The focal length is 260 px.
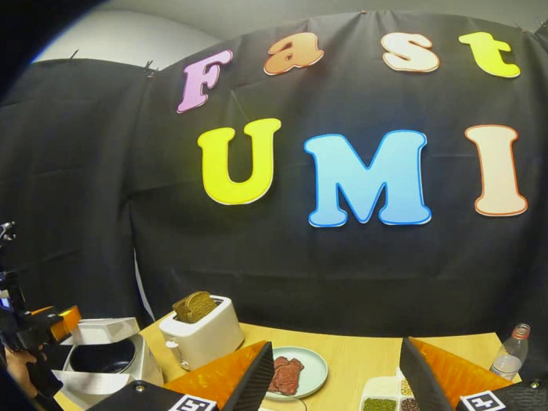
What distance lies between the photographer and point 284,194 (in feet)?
2.38

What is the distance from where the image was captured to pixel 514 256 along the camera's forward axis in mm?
418

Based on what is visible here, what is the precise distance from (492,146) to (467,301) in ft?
1.65

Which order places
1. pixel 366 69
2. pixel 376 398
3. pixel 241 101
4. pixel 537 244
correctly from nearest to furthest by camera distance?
1. pixel 376 398
2. pixel 537 244
3. pixel 366 69
4. pixel 241 101

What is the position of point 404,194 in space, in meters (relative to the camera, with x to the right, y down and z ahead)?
(0.333, -0.039, 0.581)

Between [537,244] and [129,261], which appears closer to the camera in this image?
[537,244]

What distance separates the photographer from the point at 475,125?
1.623 ft

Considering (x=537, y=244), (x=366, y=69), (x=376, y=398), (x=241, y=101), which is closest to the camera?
(x=376, y=398)

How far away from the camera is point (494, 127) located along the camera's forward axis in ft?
1.52

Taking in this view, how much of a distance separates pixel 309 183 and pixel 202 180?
36.9 centimetres

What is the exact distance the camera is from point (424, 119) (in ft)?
1.86

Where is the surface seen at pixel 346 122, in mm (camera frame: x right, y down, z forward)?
(193, -276, 659)

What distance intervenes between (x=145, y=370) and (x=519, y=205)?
3.239 feet

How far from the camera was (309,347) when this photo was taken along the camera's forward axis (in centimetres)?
54.9

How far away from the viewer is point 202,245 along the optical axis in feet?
2.73

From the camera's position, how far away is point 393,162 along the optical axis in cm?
59.8

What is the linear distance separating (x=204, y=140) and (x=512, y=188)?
963 millimetres

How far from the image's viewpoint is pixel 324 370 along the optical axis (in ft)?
1.39

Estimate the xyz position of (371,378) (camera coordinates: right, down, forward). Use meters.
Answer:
(0.182, 0.408, 0.371)

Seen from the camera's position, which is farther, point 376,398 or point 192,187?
point 192,187

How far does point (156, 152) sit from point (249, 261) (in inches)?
24.85

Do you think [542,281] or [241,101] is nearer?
[542,281]

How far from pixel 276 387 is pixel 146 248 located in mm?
810
